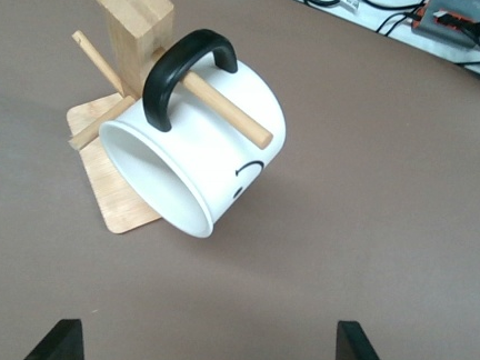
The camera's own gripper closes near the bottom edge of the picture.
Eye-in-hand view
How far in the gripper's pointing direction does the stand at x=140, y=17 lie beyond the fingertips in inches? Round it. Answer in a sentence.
Moving straight along its axis, the tool tip reaches the level of the stand at x=140, y=17 after 2 inches.
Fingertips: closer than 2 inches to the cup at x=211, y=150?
No
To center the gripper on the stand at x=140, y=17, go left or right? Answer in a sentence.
With the gripper as reference, the stand at x=140, y=17 sits to the left.
